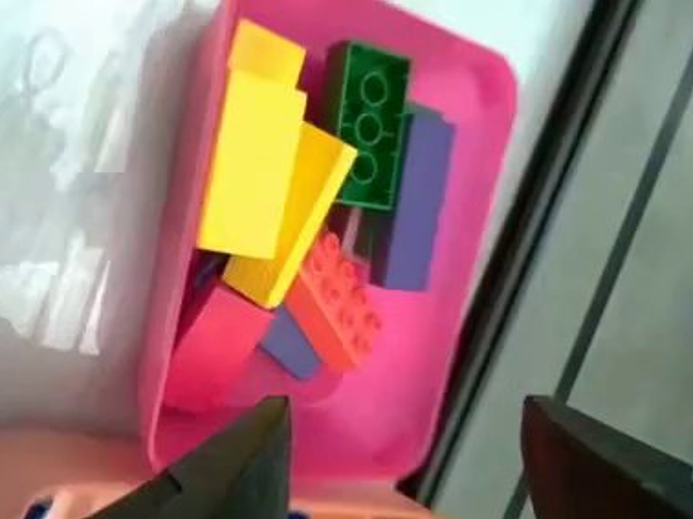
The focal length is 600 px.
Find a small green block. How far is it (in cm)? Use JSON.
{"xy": [365, 70], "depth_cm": 24.1}
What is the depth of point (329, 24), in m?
0.227
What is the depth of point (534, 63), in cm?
33.0
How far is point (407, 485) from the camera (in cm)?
35.3
